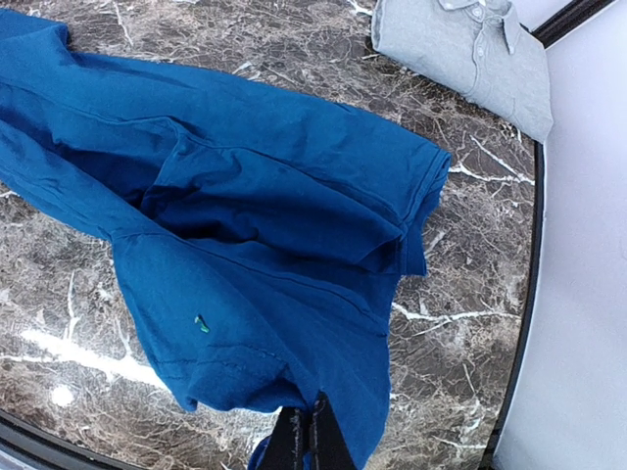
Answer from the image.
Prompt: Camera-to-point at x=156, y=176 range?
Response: The camera is 264 mm from the point at x=156, y=176.

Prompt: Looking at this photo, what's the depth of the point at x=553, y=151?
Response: 411 mm from the camera.

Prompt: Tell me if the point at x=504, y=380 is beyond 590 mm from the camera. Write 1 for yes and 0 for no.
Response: 0

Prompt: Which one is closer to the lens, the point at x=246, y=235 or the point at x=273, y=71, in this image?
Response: The point at x=246, y=235.

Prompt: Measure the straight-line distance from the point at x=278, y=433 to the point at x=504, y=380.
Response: About 381 mm, straight-line.

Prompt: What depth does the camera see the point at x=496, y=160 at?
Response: The camera is 357 mm from the point at x=496, y=160.

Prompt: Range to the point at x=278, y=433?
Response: About 70 mm from the camera.

